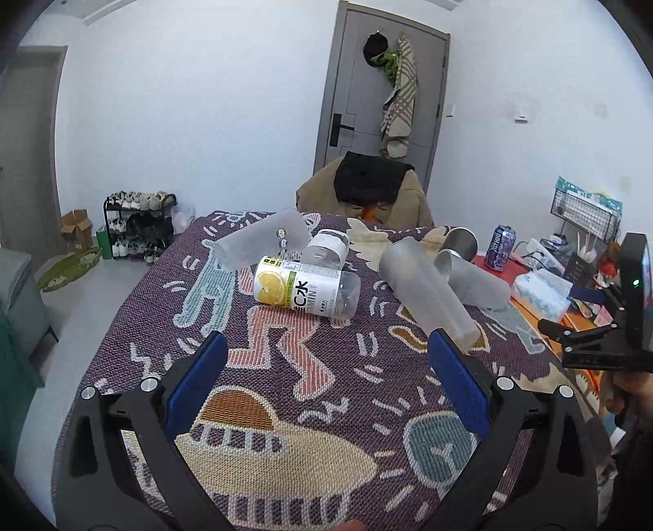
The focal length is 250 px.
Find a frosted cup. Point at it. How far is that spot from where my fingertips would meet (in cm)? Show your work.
Where the fingertips would meet: at (325, 327), depth ≈ 13.1 cm
Frosted cup: at (282, 233), depth ≈ 41.7 cm
Forward = object depth - fingertip depth = 41.7 - 13.1 = 28.6 cm
Right of the fingertips ≈ -7.4 cm
Down from the fingertips ≈ -8.3 cm
Distance = sqrt(forward^2 + right^2 + down^2) = sqrt(28.6^2 + (-7.4)^2 + (-8.3)^2) = 30.7 cm
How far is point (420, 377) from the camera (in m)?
0.253
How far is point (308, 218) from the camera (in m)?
0.563
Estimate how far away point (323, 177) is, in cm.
107.6
